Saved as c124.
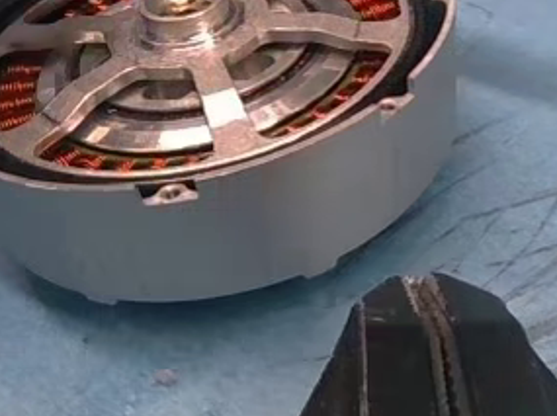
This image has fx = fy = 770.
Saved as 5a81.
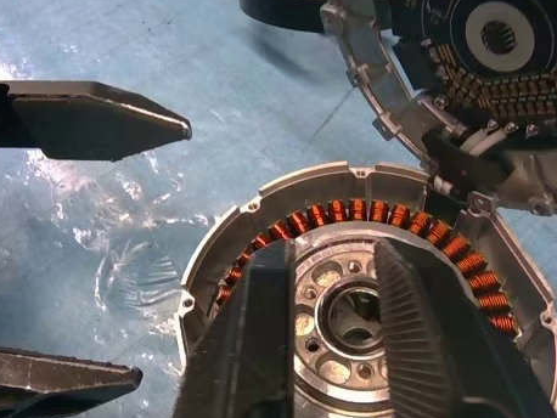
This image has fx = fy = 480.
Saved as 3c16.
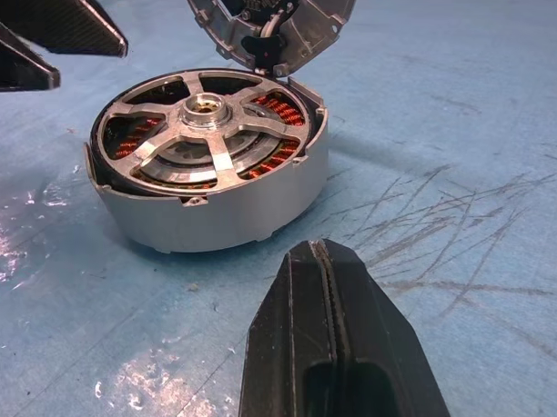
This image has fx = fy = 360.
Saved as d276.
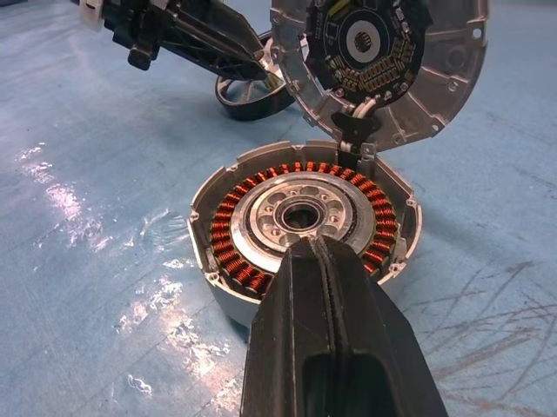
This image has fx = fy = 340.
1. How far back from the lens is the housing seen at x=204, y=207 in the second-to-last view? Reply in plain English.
Close to 0.115 meters.
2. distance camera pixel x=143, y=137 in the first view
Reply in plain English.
Approximately 0.132 meters.
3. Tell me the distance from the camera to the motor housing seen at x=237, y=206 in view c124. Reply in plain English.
Approximately 0.119 meters.
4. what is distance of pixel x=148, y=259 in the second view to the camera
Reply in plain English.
It's 0.180 meters away.
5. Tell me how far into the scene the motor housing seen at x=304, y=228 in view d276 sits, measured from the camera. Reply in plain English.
I'd say 0.154 meters.
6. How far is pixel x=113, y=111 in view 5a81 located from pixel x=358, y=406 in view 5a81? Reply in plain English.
About 0.108 meters, straight-line.
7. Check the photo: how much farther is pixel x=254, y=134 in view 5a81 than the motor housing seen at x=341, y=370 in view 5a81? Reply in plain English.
Roughly 0.088 meters farther from the camera.
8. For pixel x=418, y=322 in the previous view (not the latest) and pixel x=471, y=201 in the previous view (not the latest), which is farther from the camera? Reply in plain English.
I think pixel x=471, y=201 in the previous view (not the latest).
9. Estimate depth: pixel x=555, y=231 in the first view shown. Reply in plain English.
The depth is 0.141 meters.
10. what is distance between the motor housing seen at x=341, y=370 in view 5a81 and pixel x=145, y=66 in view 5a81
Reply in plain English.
~0.189 meters
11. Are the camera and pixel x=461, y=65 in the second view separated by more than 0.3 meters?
No.
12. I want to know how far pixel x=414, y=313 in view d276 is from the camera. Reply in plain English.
Roughly 0.144 meters.
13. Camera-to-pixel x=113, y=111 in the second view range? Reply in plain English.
Maybe 0.146 meters.
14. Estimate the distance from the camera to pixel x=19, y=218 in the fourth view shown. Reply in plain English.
About 0.211 meters from the camera.
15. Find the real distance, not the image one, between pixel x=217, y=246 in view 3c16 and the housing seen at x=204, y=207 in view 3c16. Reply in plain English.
Around 0.019 meters, point to point.
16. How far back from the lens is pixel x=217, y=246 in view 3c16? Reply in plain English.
0.127 meters or so.
